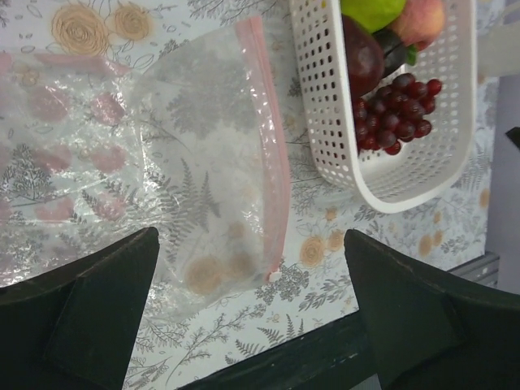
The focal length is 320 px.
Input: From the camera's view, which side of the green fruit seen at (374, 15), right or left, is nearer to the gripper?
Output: left
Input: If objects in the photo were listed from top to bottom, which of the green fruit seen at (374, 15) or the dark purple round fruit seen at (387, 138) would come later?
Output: the dark purple round fruit
